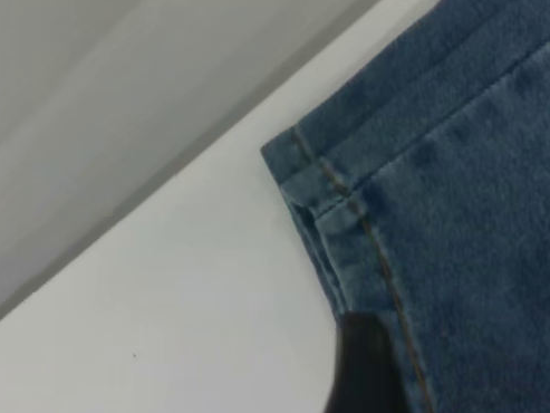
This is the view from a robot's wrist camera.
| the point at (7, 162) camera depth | 12.8 inches. |
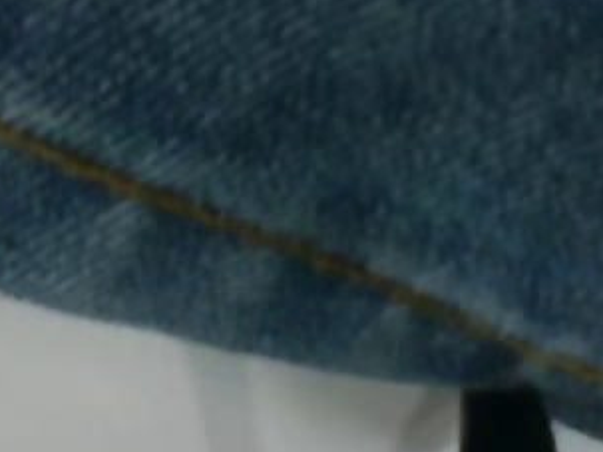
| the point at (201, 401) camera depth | 5.1 inches. |
